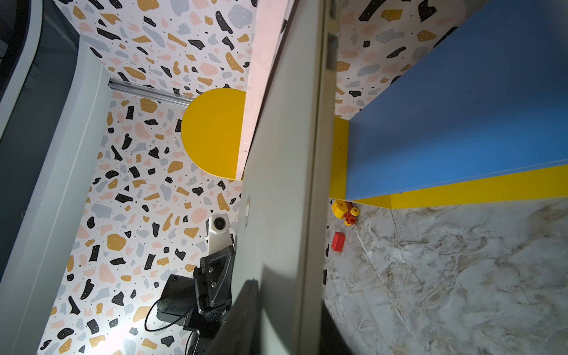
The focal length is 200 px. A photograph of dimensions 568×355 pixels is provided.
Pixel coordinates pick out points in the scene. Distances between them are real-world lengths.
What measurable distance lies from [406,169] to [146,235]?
2.809 ft

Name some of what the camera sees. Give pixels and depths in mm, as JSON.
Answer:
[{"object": "yellow-and-red toy", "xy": [345, 212], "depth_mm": 660}, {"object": "red block", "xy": [338, 241], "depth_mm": 710}]

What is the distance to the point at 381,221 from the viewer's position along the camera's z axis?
1.812ft

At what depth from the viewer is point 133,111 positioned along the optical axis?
2.591ft

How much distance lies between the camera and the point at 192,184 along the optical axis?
806 millimetres

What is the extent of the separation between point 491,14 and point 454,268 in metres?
0.360

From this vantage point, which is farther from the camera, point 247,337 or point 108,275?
point 108,275

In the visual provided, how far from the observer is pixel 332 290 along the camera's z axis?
73.1 cm

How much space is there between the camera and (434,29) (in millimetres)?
431

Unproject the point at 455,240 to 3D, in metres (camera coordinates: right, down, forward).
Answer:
(0.321, 0.110, 0.363)

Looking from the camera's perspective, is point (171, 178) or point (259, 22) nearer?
point (259, 22)

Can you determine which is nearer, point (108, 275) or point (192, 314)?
point (192, 314)

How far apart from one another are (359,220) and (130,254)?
82.2 cm

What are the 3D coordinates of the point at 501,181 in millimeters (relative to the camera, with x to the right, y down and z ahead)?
(343, 8, 307)

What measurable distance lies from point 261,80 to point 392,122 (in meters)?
0.318

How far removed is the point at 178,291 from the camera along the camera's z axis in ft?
1.105

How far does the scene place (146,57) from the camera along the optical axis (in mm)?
633

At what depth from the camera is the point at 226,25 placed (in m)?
0.495
